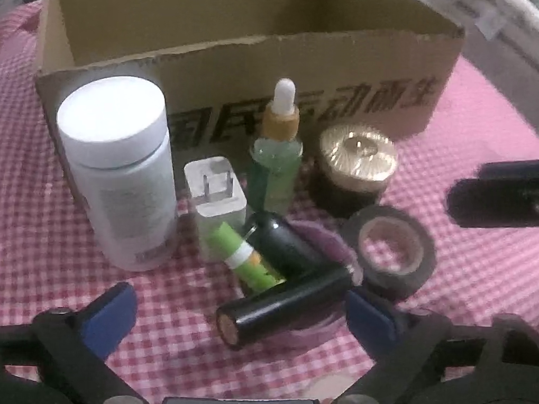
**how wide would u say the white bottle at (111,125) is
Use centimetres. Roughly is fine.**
around 5 centimeters

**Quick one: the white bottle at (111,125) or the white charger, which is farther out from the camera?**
the white charger

